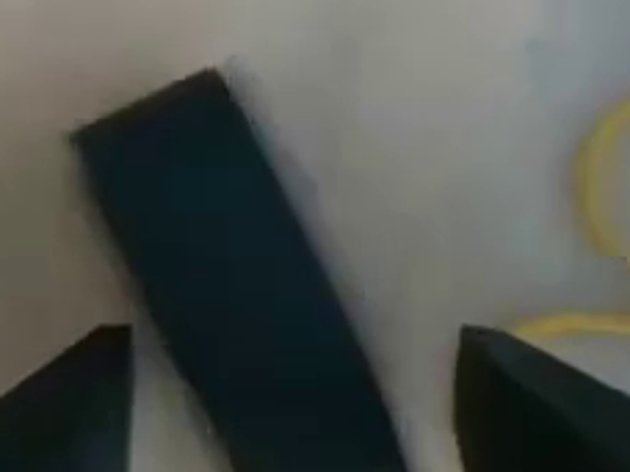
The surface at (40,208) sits 0.101 m from the camera.
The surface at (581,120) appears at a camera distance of 0.116 m.
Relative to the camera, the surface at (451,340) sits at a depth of 0.115 m.
